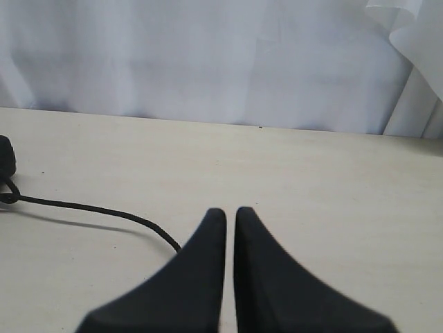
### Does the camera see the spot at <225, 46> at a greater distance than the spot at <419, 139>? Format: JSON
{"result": false}

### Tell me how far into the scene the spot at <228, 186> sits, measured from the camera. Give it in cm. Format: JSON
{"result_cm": 52.5}

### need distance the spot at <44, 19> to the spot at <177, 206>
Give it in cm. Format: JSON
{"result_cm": 44.1}

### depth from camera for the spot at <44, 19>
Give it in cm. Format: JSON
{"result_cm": 62.9}

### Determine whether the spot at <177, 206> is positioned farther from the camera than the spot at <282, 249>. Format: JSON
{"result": true}

